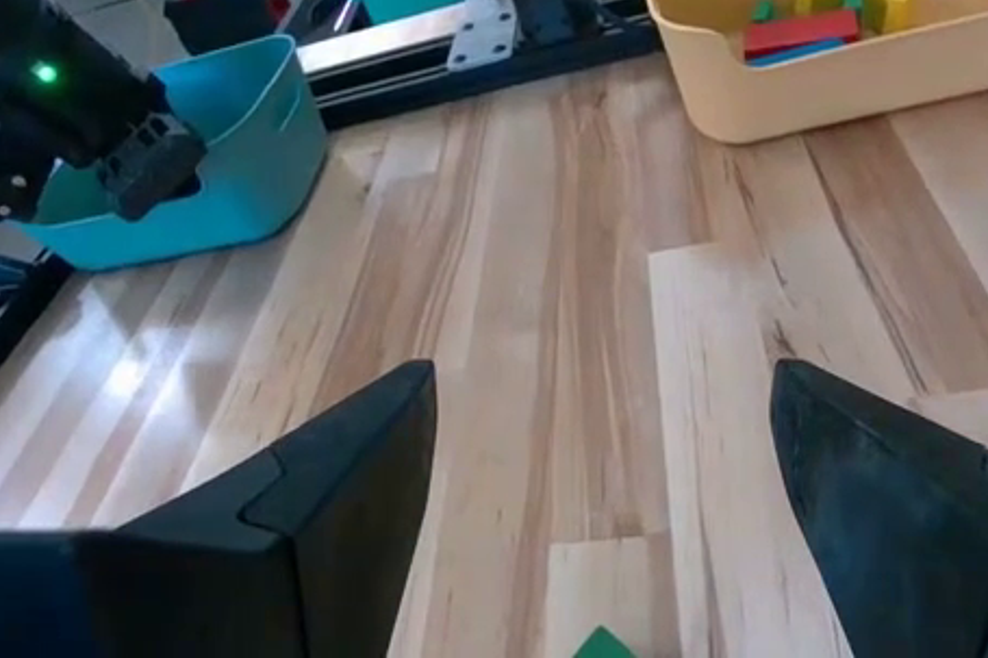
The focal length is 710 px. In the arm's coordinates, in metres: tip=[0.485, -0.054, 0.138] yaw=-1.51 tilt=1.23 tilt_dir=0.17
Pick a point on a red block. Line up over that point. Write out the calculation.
Red block: pixel (782, 35)
Going straight down, the gripper lands: below the image
Error right in the image ≈ 0.097 m
Error up in the image ≈ 0.318 m
Image right, in the arm's axes = (cos(yaw), sin(yaw)) = (cos(-1.51), sin(-1.51)) = (0.061, -0.998)
Image up, in the arm's axes = (-sin(yaw), cos(yaw)) = (0.998, 0.061)
Move = error right · image right + error up · image up = 0.097 · (0.061, -0.998) + 0.318 · (0.998, 0.061) = (0.323, -0.077) m
Goal = tip + move = (0.485, -0.054) + (0.323, -0.077) = (0.808, -0.131) m
Distance to move = √(0.323² + (-0.077)²) = 0.332 m
Lined up before the move (within 0.02 m)? 0.332 ≥ 0.02, so no
